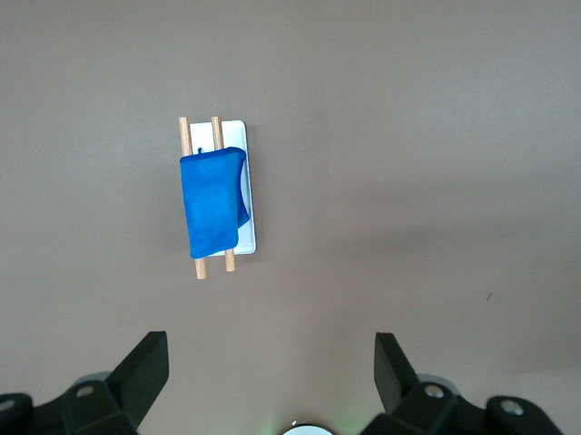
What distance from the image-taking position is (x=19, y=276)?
66.8 centimetres

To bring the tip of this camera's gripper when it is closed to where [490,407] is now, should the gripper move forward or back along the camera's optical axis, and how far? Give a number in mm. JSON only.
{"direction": "back", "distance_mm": 65}

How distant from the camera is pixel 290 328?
689mm

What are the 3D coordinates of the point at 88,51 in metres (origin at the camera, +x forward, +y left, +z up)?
(0.604, 0.355, 0.296)

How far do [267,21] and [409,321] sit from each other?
2.008 feet

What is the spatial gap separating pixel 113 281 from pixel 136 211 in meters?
0.146

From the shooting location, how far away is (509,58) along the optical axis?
611 mm

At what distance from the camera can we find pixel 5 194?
0.643 metres

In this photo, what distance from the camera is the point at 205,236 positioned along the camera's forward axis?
525 mm

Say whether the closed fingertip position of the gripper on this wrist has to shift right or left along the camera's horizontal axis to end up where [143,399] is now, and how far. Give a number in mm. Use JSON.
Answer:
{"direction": "left", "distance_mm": 46}

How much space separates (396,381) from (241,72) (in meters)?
0.599

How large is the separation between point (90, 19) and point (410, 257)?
70.9 centimetres

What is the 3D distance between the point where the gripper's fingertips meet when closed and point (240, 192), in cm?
43.3

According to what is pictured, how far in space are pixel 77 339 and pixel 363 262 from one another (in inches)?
22.90

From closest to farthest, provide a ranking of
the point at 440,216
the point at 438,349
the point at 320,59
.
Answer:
the point at 320,59 → the point at 440,216 → the point at 438,349

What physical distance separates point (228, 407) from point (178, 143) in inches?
21.00

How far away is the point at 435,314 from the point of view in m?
0.687

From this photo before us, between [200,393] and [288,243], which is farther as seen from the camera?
[200,393]

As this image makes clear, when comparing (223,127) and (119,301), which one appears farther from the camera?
(119,301)

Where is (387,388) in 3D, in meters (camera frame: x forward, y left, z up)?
(0.133, -0.036, -0.064)

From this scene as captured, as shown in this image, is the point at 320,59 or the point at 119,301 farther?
the point at 119,301

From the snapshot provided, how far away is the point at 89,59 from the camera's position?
1.990 feet

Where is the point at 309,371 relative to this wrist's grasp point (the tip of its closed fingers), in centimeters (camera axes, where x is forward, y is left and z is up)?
(54.0, -4.2, -23.9)

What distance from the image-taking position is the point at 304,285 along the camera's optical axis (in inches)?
26.59

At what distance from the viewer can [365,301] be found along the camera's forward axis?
68.1 centimetres

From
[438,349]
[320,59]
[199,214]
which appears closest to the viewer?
[199,214]

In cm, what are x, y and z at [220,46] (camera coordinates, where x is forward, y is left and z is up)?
(60.5, 12.7, 30.3)
